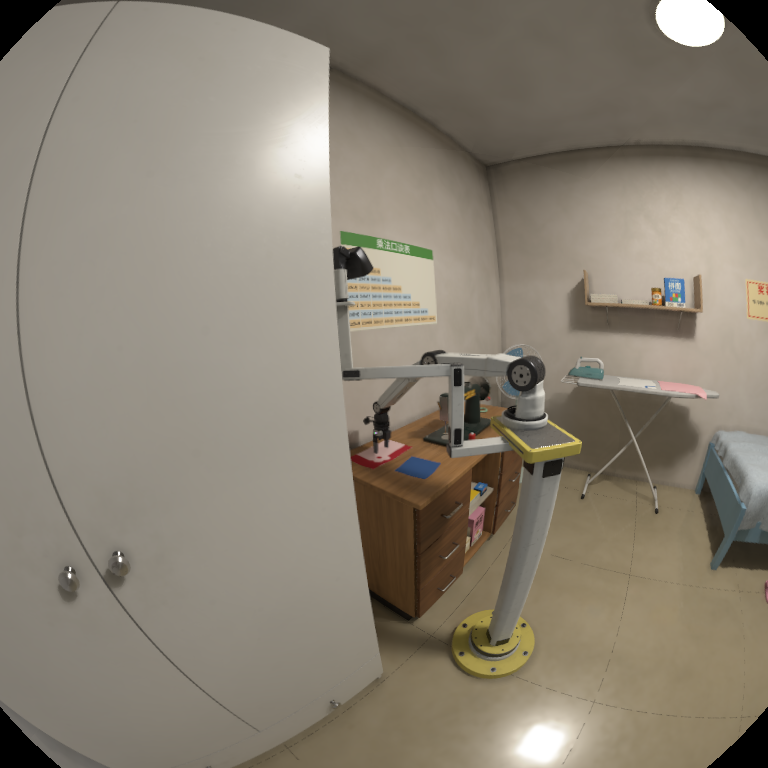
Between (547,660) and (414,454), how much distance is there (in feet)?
3.713

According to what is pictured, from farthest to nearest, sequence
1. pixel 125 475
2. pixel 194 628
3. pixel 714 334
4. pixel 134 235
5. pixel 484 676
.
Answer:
pixel 714 334 → pixel 484 676 → pixel 194 628 → pixel 125 475 → pixel 134 235

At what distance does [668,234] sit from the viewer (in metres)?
1.319

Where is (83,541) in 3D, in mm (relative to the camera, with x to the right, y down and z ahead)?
(-404, 212, 220)

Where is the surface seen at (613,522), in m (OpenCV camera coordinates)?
(1.541, 0.930, 1.469)

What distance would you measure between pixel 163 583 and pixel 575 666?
57.14 inches

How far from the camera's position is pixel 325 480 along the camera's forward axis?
531mm

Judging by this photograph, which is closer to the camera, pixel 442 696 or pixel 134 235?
pixel 134 235

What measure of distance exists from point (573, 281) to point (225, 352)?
2.476 metres

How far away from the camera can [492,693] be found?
66.1 cm

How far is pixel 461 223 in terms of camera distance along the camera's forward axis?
1.907 m

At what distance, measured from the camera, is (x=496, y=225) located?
230.7 cm

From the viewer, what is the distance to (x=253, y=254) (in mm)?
388

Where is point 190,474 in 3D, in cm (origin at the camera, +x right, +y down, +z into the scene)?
(-27.1, 12.7, 35.0)

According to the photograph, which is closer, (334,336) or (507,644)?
(334,336)

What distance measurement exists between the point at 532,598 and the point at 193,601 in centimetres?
147.9

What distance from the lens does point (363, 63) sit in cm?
93.7

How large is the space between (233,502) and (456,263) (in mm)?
1925

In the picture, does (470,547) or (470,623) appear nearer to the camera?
(470,623)

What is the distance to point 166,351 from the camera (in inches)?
12.47

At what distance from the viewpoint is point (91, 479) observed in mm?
242

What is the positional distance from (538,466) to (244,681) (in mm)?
864

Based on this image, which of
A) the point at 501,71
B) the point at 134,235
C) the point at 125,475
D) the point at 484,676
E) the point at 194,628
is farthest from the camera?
the point at 501,71
